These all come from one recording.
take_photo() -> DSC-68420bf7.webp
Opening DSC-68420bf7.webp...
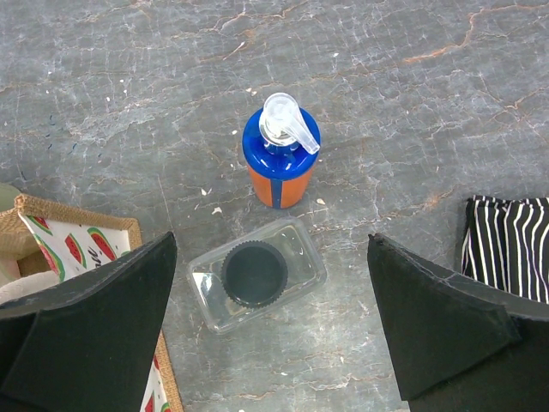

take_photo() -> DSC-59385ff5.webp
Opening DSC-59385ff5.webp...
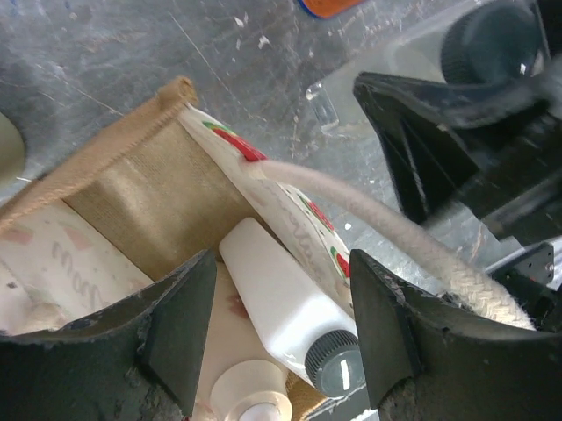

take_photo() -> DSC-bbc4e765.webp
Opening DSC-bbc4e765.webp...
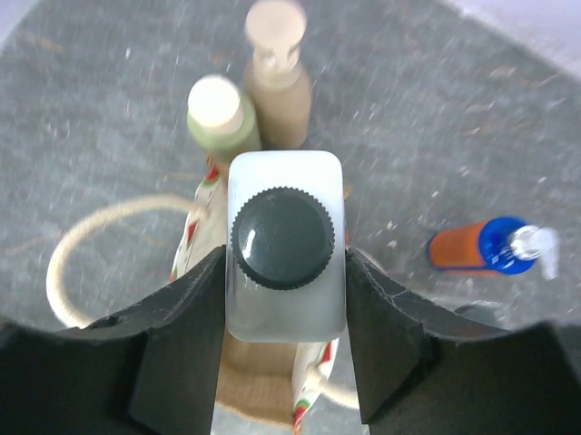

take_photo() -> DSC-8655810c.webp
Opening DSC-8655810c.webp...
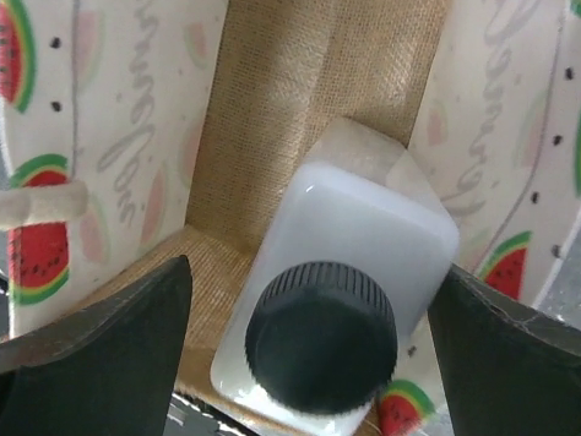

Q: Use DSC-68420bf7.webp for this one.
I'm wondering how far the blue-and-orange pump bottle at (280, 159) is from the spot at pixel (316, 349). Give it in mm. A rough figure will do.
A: 210
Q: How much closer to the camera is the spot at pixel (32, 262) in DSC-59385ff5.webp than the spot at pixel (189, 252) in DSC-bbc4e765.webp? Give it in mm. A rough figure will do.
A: 135
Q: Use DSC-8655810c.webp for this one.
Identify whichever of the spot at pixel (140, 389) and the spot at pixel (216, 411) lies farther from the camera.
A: spot at pixel (216, 411)
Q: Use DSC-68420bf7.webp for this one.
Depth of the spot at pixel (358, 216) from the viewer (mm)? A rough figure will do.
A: 357
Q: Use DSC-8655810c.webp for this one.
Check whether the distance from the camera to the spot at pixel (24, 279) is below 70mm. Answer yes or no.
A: No
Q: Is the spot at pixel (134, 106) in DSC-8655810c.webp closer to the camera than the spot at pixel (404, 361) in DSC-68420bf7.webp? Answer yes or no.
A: No
